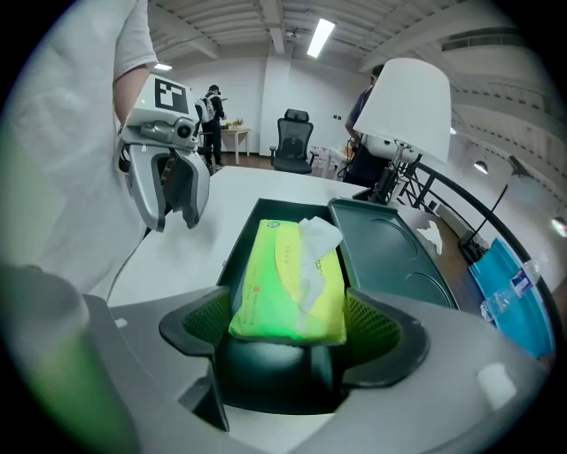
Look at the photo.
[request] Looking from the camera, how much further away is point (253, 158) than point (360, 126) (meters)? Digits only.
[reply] 3.40
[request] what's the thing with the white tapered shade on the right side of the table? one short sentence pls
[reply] It's a table lamp.
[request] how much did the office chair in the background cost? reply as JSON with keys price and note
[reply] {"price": null, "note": "can't tell the chair's price from the photo"}
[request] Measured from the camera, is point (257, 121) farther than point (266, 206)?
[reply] Yes.
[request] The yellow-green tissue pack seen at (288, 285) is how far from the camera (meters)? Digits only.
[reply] 0.09
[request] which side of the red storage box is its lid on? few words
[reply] Box is dark green; lid's on the right
